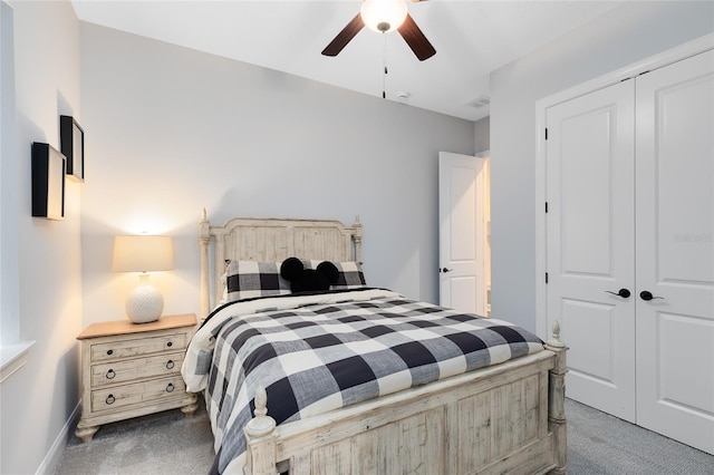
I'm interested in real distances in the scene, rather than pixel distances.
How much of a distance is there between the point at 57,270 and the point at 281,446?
1.91 metres

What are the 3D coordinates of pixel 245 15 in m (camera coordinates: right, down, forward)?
(-0.81, -1.62, 2.50)

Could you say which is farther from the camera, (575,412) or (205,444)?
(575,412)

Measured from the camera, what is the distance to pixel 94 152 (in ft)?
8.55

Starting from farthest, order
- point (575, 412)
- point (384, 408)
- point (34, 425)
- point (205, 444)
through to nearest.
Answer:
point (575, 412)
point (205, 444)
point (34, 425)
point (384, 408)

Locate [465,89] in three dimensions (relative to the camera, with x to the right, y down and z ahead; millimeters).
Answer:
(1175, -1596, 3707)

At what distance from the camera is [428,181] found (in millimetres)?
4277

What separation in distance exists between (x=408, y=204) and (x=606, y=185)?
201 cm

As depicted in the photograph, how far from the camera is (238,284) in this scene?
260 cm

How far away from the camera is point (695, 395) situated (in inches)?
82.0

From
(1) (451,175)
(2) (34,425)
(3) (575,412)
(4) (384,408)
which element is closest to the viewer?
(4) (384,408)

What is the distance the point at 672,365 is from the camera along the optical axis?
2.18 metres

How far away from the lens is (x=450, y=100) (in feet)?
13.1

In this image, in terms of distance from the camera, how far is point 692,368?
2.10m

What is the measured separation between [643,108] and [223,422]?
3110 mm

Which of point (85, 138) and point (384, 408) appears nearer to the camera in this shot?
point (384, 408)

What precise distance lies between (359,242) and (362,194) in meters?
0.57

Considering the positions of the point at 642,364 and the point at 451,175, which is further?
the point at 451,175

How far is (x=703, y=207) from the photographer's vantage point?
2.05 meters

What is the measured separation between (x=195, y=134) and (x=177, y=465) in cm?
244

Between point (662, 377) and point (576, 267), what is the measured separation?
869 millimetres

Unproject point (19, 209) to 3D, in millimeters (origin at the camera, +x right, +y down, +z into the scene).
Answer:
(-1552, -131, 1579)

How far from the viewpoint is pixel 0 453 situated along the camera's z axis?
4.40 feet
